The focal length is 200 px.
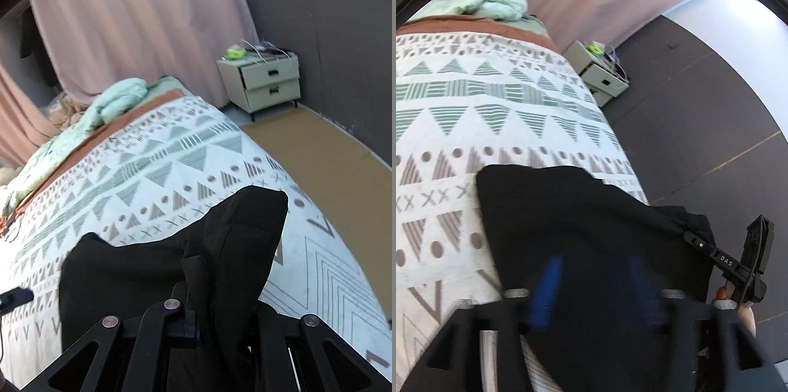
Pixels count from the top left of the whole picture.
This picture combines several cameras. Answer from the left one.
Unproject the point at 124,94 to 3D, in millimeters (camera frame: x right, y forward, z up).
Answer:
(-400, 968, 569)

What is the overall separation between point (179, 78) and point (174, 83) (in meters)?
0.31

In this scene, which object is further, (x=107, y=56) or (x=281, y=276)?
(x=107, y=56)

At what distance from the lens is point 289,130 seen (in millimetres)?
1061

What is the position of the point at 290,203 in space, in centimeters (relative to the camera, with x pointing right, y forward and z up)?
(13.2, 26.0, -0.9)

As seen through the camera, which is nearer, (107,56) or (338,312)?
(338,312)

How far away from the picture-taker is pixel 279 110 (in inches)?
48.59

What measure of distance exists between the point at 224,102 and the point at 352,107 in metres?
0.94

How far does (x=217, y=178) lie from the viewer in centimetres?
34.7

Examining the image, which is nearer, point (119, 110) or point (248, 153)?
point (248, 153)

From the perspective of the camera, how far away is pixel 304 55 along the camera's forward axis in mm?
888

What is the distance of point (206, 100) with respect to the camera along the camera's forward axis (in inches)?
55.46

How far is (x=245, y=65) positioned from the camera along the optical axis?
3.243 ft

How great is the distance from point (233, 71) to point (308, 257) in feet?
3.99

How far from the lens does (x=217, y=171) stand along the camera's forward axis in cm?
36.2

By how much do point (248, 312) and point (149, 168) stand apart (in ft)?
1.40

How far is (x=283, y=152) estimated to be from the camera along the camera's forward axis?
0.96 metres
